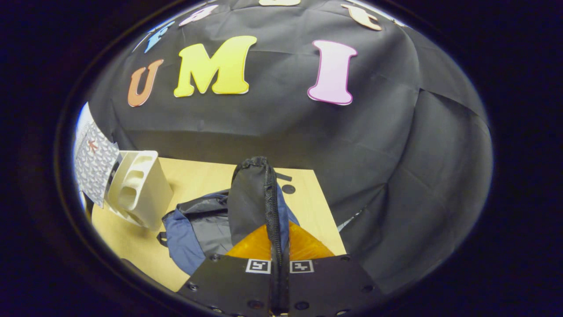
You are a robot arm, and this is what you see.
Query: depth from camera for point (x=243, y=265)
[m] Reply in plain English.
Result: Point (x=243, y=265) lies at roughly 0.064 m from the camera.
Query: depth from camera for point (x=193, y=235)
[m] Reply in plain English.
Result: Point (x=193, y=235) lies at roughly 0.304 m from the camera.
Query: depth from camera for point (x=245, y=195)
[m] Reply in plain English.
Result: Point (x=245, y=195) lies at roughly 0.155 m from the camera.
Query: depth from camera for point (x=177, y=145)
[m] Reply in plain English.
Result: Point (x=177, y=145) lies at roughly 0.580 m from the camera.
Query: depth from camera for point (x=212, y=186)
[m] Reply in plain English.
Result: Point (x=212, y=186) lies at roughly 0.536 m from the camera.
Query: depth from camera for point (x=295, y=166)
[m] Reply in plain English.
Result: Point (x=295, y=166) lies at roughly 0.680 m from the camera.
